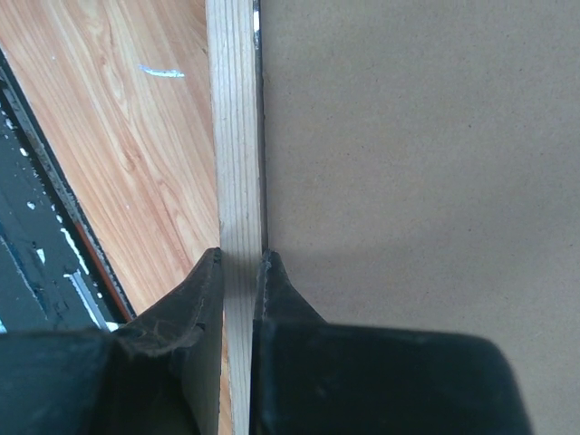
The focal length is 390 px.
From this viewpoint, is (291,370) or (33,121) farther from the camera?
(33,121)

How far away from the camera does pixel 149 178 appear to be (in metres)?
0.27

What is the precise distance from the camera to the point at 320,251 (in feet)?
0.58

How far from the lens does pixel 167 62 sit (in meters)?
0.25

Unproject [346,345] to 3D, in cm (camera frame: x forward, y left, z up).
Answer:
(3.3, -0.5, -1.1)

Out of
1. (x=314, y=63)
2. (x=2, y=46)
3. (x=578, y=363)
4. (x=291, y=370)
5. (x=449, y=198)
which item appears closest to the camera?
(x=291, y=370)

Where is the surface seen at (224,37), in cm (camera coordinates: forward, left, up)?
(12.1, 2.1, 5.7)

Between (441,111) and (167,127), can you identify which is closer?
(441,111)

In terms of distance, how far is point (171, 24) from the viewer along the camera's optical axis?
24.3 cm

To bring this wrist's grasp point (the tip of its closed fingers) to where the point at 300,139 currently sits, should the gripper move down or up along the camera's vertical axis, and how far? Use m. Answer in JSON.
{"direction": "up", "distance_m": 0.049}

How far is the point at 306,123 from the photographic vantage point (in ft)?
0.51

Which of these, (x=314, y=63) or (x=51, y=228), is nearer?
(x=314, y=63)

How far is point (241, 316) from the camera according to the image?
6.11 inches

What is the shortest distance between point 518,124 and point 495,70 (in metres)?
0.03

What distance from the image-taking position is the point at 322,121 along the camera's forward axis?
15.5cm

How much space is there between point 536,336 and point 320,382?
229 millimetres

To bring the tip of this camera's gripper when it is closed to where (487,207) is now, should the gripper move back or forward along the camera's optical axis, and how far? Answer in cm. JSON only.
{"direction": "forward", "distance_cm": 3.0}

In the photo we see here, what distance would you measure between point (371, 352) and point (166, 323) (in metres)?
0.06

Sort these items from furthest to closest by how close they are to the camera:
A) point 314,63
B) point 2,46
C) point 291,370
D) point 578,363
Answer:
point 2,46, point 578,363, point 314,63, point 291,370

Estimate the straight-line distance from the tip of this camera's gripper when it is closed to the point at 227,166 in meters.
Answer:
0.04

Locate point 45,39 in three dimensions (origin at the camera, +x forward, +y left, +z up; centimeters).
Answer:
(26.0, 17.5, 12.8)

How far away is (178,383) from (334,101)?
0.12 metres

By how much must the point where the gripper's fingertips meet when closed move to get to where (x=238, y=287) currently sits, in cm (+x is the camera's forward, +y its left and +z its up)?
(0.3, 0.0, -1.0)

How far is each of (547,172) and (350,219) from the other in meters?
0.09

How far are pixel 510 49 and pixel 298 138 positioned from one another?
8.5cm

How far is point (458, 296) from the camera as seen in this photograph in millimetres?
195

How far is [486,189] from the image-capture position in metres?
0.17
